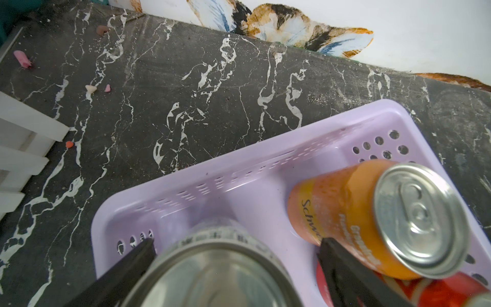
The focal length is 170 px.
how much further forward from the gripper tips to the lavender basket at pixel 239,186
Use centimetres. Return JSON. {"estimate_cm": 9.5}
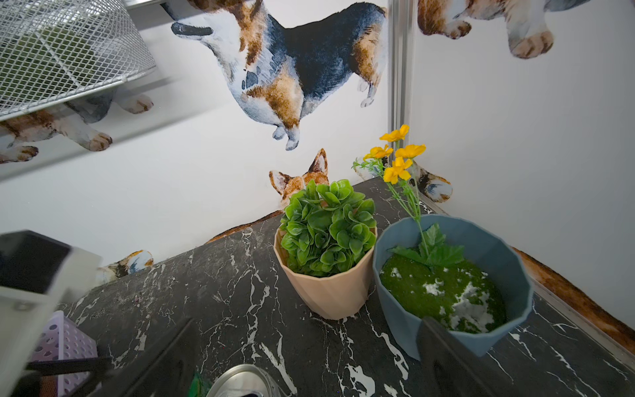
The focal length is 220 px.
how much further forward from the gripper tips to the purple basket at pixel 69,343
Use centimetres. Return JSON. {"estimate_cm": 13.9}
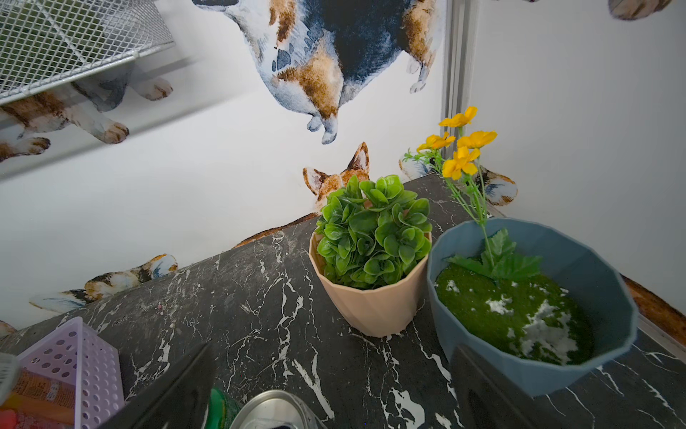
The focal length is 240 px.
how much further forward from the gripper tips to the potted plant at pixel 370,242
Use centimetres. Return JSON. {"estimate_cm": 14.6}
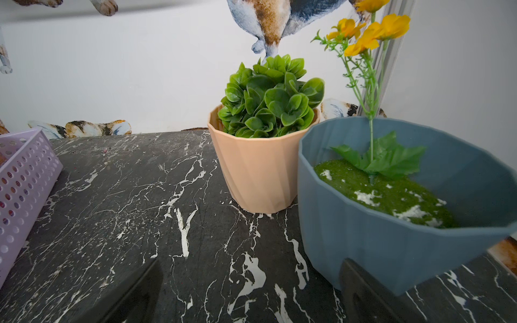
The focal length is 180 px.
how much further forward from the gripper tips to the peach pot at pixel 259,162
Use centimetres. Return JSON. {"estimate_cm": 10.6}
